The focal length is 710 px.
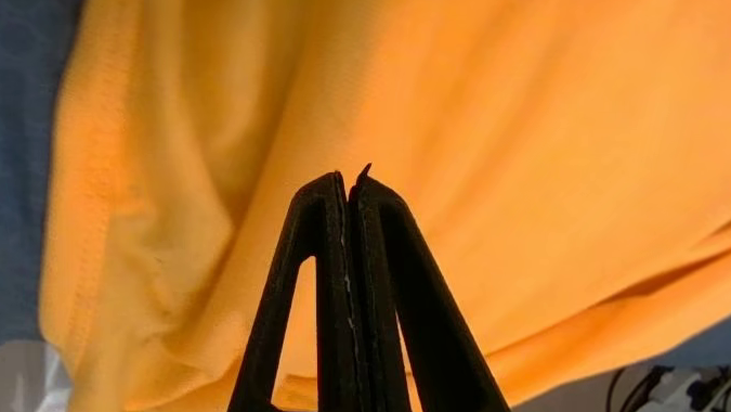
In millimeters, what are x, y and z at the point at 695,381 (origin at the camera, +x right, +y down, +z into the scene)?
(542, 291, 1225)

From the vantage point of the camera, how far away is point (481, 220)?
0.676 ft

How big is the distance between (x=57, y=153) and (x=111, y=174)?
0.039ft

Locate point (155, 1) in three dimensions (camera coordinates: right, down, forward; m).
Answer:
(-0.041, -0.039, 0.134)

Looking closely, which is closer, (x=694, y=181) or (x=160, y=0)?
(x=160, y=0)

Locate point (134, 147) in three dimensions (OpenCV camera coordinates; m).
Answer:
(-0.050, -0.012, 0.149)

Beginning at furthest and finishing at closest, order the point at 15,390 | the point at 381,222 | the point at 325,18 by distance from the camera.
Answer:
the point at 15,390 > the point at 325,18 > the point at 381,222

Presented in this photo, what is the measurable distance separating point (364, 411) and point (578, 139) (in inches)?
5.73

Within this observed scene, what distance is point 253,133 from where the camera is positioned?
16.3 centimetres

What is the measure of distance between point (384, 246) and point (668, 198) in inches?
5.89

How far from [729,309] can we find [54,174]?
231mm

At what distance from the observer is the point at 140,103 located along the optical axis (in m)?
0.143

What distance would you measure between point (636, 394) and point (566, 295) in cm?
112.2

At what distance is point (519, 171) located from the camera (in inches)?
8.00

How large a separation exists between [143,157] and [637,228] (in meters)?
0.159

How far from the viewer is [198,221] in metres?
0.163

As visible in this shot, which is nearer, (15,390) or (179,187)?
(179,187)

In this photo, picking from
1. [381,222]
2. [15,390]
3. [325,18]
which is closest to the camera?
[381,222]

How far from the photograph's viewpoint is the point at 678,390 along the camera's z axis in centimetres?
120.9

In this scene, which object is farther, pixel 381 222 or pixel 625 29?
pixel 625 29

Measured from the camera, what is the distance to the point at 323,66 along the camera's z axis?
0.157 meters

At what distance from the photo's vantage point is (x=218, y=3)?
143 millimetres

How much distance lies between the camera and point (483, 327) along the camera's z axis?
0.759 ft
